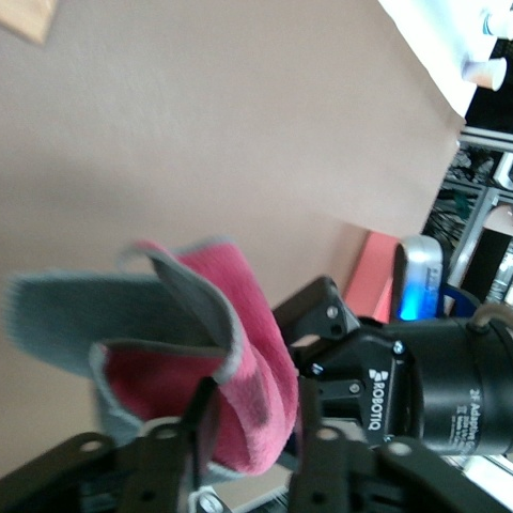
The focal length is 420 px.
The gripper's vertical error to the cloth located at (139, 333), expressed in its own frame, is 3.2 centimetres up.
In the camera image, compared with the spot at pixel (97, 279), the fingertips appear lower.
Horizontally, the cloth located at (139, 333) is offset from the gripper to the left.
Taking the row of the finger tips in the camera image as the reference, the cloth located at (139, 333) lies above it.
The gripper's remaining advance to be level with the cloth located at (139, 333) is 0.8 centimetres.
